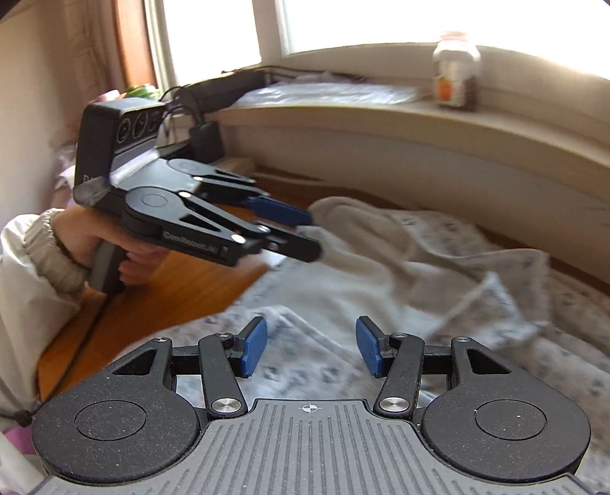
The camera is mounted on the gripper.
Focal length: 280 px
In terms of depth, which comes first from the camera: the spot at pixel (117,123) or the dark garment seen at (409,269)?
I can't tell, because I don't see any dark garment.
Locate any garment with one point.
(381,266)
